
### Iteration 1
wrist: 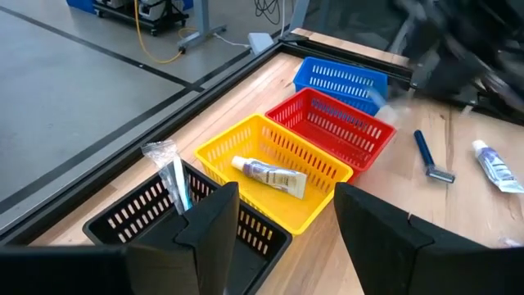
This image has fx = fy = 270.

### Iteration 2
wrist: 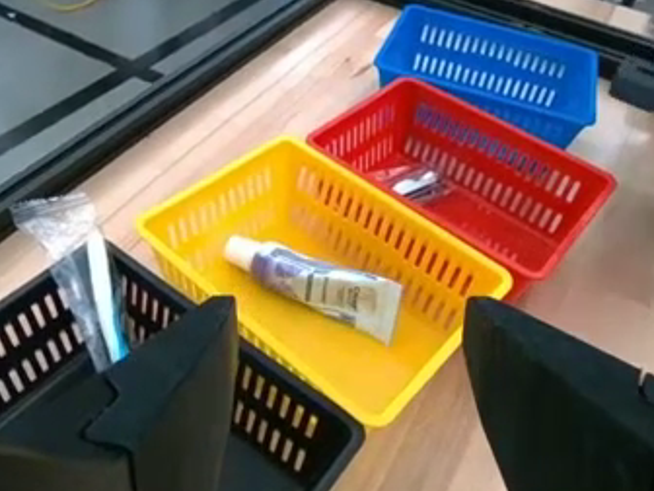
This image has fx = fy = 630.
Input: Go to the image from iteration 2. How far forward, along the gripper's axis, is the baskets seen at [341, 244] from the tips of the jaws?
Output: 241 millimetres

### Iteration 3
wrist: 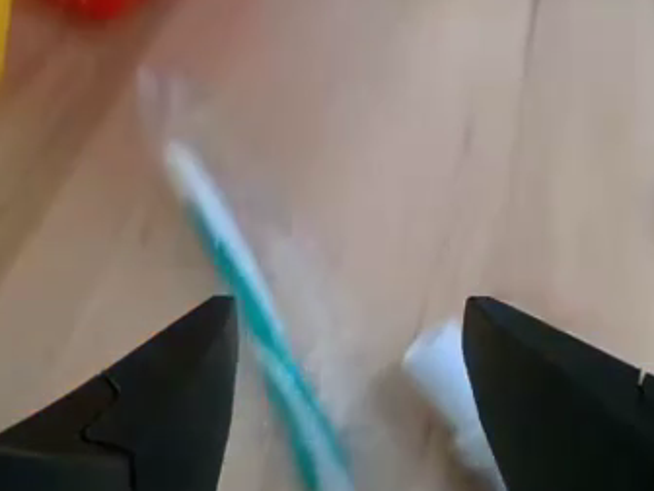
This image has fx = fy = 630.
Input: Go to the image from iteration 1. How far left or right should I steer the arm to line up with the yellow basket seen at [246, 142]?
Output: left by 35 millimetres

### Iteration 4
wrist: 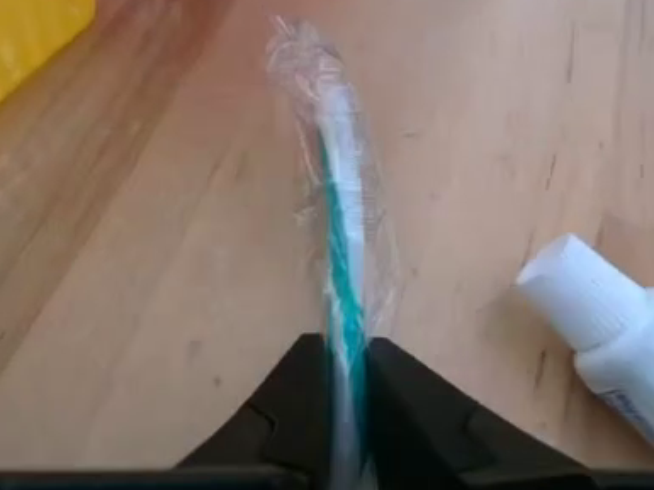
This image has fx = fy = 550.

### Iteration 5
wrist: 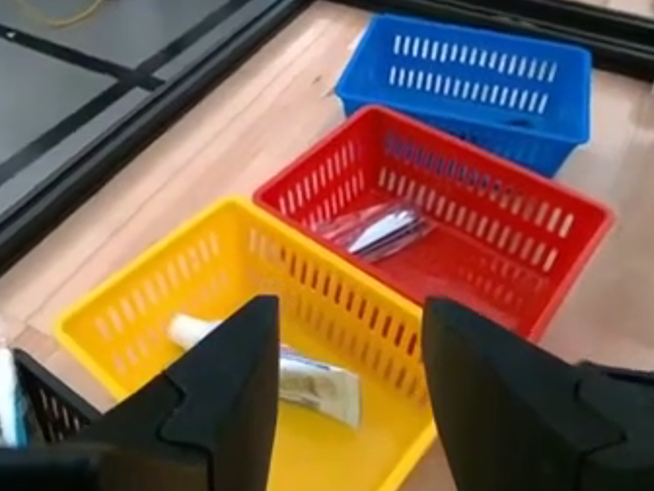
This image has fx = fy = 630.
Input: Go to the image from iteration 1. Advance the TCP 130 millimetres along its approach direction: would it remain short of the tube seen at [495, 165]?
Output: yes
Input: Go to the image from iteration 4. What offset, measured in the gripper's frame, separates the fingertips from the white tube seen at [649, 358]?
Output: right by 52 millimetres, then up by 8 millimetres, then back by 11 millimetres

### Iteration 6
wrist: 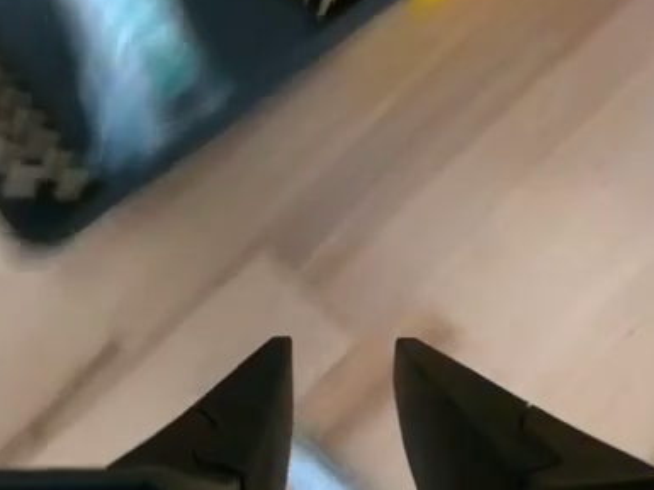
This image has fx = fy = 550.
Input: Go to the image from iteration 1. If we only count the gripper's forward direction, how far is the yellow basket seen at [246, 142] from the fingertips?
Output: 251 millimetres
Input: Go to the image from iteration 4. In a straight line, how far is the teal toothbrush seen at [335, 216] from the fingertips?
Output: 32 millimetres
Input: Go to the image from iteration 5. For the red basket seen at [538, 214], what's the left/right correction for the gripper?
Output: right by 120 millimetres
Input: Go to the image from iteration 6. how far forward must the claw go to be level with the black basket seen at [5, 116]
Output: 46 millimetres
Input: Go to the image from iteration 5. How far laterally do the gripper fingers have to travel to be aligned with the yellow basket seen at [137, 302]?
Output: left by 86 millimetres
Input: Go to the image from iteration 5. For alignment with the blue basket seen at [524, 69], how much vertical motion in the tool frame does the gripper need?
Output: up by 3 millimetres
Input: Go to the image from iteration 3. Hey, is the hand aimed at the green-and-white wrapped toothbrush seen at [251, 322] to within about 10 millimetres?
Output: no
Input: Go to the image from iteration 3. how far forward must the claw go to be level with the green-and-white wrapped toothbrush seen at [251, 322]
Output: 30 millimetres
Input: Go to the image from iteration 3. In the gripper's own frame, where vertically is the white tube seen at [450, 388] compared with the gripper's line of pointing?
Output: down by 29 millimetres
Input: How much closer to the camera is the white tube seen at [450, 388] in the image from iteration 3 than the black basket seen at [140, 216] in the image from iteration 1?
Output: 133 millimetres
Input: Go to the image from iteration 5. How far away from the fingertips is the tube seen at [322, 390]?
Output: 186 millimetres
